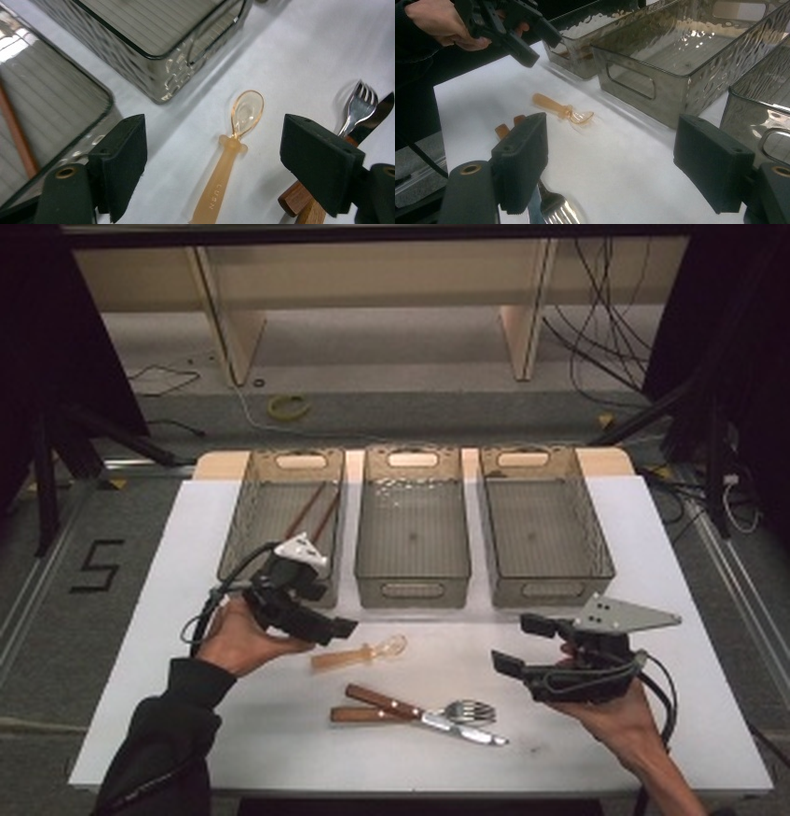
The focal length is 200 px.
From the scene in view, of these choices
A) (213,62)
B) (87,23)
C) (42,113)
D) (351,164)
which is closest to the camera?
(351,164)

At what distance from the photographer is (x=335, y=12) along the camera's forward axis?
274 millimetres

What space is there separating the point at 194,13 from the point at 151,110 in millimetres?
133

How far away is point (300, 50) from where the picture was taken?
0.242m

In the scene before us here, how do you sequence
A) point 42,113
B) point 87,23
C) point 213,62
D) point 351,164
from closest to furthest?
point 351,164 < point 87,23 < point 42,113 < point 213,62

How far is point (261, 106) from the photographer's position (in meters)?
0.208

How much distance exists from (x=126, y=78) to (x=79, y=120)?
56 millimetres

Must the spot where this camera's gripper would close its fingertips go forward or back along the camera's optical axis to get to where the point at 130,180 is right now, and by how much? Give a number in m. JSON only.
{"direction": "back", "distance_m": 0.036}

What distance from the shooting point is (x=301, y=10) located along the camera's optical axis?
0.268 metres

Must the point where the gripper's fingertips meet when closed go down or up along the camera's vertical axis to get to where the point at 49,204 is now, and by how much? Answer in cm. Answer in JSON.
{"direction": "down", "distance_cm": 1.6}

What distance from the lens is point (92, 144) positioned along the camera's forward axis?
100mm

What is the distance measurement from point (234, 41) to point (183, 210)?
0.607ft

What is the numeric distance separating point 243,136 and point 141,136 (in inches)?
4.98

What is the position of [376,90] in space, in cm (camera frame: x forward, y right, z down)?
(23.3, 20.9, -2.5)

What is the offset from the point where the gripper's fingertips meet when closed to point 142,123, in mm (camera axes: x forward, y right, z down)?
(-24, -34, -2)

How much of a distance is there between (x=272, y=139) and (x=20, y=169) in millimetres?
217

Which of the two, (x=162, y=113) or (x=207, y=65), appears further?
(x=207, y=65)

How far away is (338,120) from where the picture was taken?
0.212 metres

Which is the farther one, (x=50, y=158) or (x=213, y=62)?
(x=213, y=62)

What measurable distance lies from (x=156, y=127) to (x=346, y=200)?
0.150 metres

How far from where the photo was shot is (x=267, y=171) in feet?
0.605

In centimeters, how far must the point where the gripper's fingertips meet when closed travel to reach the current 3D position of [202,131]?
7.9

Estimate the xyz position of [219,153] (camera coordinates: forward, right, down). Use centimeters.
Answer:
(18.5, 2.0, 3.8)

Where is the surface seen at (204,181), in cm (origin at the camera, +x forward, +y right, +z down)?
(17.5, 0.6, 6.0)

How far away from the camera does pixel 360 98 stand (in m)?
0.206

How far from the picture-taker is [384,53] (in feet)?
0.841

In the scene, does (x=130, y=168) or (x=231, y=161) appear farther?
(x=231, y=161)
